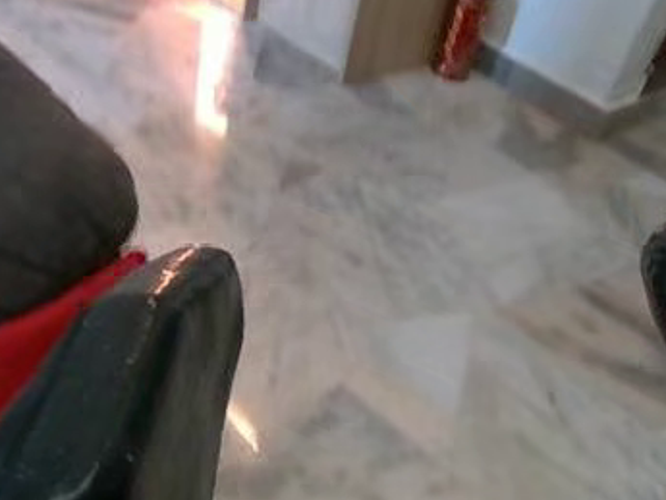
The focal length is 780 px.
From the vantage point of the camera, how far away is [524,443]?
1075 mm

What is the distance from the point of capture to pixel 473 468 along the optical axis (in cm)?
102.2

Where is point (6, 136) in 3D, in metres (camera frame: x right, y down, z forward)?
(-0.197, -0.069, 0.461)

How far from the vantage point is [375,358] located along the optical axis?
1139 mm

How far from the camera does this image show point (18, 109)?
19.30 inches

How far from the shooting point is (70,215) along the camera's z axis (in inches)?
17.80

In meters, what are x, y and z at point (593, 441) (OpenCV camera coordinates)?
(0.379, 0.278, 1.104)

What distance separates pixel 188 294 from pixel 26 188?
0.402 metres

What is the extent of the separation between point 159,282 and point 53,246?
39.6 cm

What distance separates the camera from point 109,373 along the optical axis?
6.5cm

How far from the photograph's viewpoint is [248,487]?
92.9 cm

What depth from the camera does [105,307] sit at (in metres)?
0.074

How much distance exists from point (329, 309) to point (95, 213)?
0.753 m

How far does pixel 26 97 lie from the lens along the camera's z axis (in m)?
0.508

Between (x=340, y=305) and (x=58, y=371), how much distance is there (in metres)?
1.145

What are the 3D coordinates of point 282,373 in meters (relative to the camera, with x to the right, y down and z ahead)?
(-0.071, 0.175, 1.078)

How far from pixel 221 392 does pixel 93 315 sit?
23 mm
